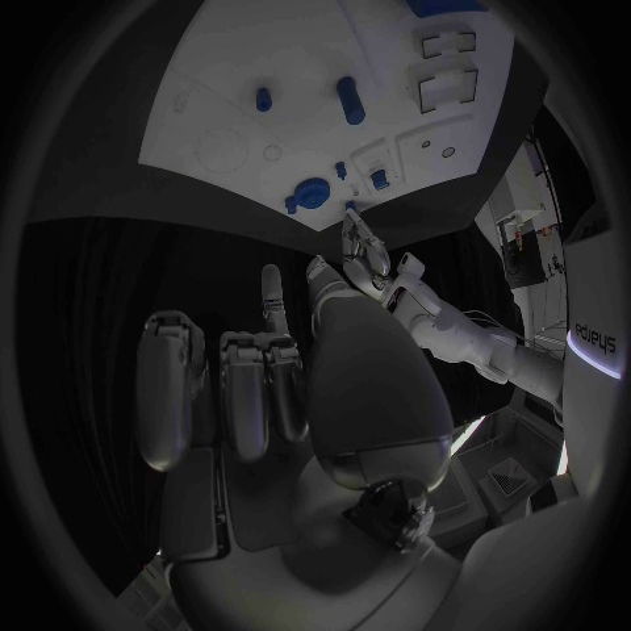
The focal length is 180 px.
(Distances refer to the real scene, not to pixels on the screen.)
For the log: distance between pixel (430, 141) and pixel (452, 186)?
175mm
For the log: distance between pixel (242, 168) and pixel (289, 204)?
100mm
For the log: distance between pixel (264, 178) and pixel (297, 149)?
69mm
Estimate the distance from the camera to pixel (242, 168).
193mm
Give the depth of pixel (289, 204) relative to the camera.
277mm
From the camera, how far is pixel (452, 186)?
266mm
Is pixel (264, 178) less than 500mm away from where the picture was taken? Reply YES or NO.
YES
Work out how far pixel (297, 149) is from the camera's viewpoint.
175mm
